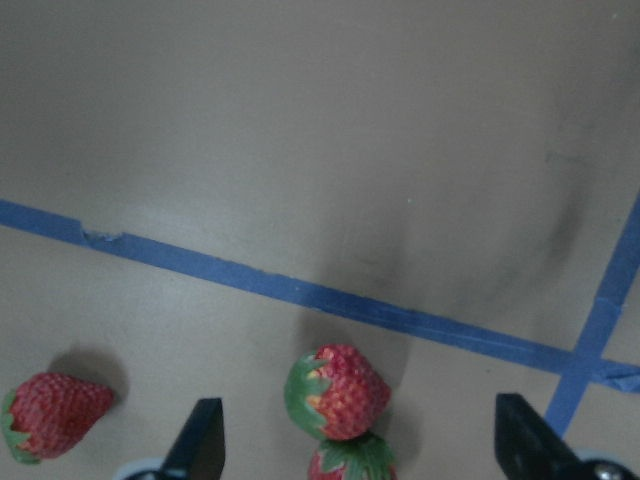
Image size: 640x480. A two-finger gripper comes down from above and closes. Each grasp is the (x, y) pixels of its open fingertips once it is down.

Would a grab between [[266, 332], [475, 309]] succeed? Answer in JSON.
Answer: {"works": false, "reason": "slips"}

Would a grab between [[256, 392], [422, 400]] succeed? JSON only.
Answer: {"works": true}

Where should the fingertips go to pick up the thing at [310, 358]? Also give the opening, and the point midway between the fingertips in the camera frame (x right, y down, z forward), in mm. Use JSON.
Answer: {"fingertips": [[316, 301], [345, 444]], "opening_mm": 59, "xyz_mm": [4, 49, 170]}

